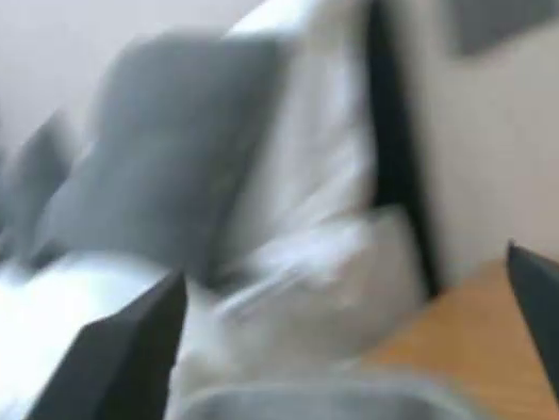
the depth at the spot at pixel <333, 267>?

689 mm.

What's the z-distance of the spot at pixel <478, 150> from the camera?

It's 737 mm away.

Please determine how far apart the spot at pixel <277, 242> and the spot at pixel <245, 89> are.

~170 mm

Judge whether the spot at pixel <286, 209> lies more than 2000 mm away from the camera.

no

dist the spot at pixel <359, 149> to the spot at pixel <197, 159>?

About 233 mm, straight-line.

